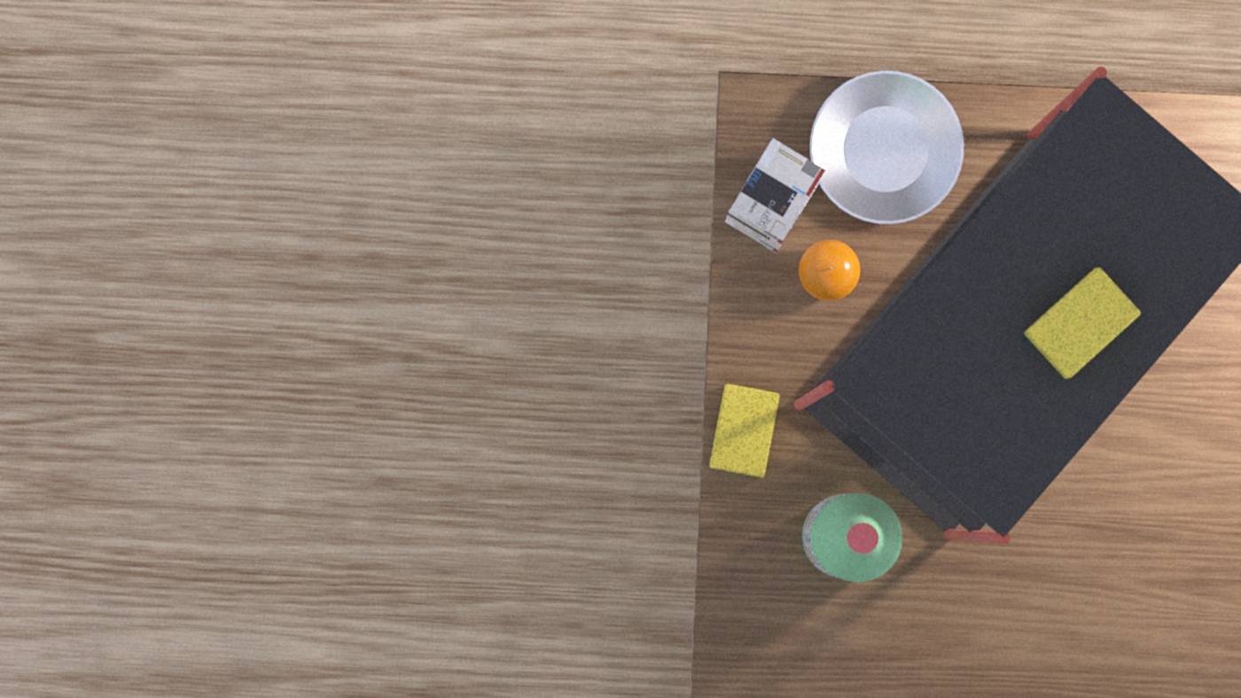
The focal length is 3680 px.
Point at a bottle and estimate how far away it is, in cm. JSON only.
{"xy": [853, 537], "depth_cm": 357.0}
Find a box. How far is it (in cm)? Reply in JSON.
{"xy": [774, 196], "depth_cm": 372.9}
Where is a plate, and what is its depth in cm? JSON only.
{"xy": [887, 147], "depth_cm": 389.5}
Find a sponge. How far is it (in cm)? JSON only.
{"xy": [744, 430], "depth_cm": 386.1}
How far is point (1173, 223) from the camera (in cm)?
333.7
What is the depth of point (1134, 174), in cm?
333.9
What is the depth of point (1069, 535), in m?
3.881
